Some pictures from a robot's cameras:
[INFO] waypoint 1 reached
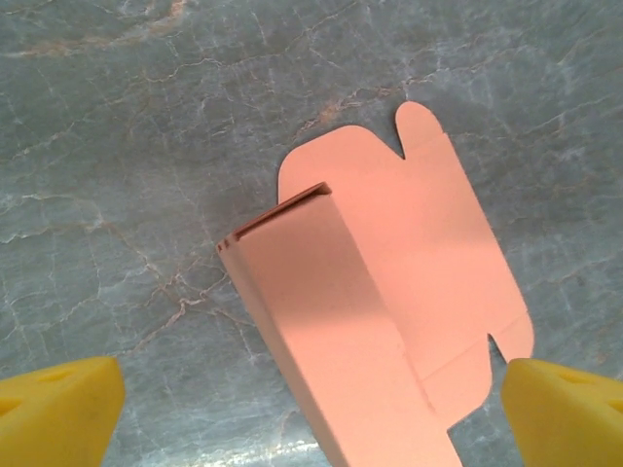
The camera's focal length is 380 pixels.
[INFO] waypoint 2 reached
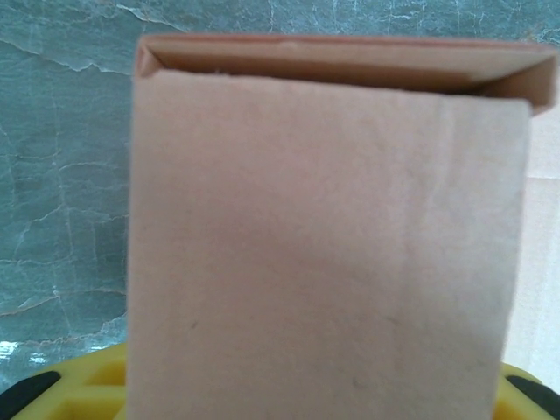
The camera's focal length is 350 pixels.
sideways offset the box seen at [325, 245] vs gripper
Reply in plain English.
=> Just about 0.6 cm to the right.
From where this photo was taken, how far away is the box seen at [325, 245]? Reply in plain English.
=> Roughly 4.8 cm from the viewpoint.
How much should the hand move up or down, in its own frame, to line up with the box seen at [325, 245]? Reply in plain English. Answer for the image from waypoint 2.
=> Shift 4.7 cm up to line up.
